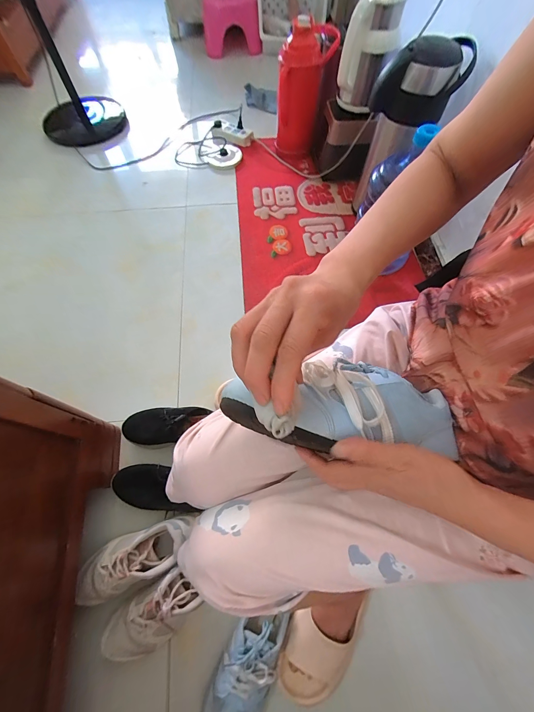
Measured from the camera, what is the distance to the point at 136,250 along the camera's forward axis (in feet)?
3.057

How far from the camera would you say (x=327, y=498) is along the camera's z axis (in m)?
0.300

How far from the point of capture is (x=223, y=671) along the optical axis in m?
0.489

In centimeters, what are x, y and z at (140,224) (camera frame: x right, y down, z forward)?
(-51.5, -53.3, 116.8)

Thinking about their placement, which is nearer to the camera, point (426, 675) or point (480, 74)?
point (426, 675)

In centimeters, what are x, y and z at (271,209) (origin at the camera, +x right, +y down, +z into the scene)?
(1.6, -53.6, 105.0)

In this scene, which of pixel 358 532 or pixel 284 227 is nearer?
pixel 358 532

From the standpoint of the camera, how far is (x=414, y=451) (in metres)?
0.229

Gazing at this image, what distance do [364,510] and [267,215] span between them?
1015 millimetres

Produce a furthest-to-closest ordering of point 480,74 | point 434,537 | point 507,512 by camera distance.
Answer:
point 480,74, point 434,537, point 507,512

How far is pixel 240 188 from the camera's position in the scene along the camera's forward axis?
1.123 m

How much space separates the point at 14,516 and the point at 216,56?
2.038 meters

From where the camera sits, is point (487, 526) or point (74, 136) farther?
point (74, 136)

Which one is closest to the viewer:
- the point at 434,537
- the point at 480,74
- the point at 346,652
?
the point at 434,537

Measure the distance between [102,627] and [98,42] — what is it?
2.511 meters

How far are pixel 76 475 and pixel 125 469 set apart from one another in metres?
0.095

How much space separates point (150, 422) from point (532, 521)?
0.647 metres

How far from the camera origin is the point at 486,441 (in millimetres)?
271

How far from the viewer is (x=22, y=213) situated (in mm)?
1046

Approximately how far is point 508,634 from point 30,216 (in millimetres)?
1837

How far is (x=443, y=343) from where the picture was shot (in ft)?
0.979

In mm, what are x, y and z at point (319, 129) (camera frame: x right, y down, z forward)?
(196, -840, 1071)

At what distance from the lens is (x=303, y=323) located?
19.7 cm
